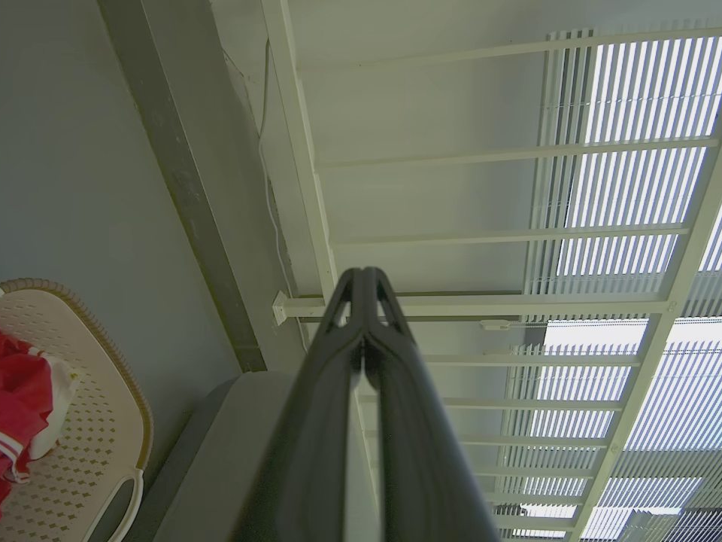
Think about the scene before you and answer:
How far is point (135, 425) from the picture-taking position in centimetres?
44.3

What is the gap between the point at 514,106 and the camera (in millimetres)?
888

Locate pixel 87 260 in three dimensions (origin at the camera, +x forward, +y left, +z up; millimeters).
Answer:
(517, 405, 15)

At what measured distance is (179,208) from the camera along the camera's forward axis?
71.5 cm

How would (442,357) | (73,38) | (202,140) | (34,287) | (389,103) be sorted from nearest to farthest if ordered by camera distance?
(34,287) → (73,38) → (202,140) → (389,103) → (442,357)

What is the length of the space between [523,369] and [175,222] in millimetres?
1040

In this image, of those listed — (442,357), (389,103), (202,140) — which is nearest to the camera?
(202,140)

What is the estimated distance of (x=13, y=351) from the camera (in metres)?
0.369

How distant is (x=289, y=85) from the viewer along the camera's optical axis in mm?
694

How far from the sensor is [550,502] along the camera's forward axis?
139.2 centimetres

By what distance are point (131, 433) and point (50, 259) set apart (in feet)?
0.834

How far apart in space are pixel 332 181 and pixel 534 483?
1.360 metres

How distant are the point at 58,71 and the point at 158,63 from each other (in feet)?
0.493

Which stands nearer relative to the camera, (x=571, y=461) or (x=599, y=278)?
(x=599, y=278)

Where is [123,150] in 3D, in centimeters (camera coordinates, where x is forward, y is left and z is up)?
(58.6, 40.0, 20.3)

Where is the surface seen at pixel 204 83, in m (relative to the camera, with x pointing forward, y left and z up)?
(0.700, 0.312, 0.375)

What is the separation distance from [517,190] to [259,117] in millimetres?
719

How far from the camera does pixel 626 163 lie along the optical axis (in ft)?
2.611

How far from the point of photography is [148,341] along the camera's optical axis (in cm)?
63.7

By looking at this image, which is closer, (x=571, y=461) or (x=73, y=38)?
(x=73, y=38)

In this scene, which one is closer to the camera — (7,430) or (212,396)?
(7,430)

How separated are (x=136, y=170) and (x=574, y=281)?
1.055 m

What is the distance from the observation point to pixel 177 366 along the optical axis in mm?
711
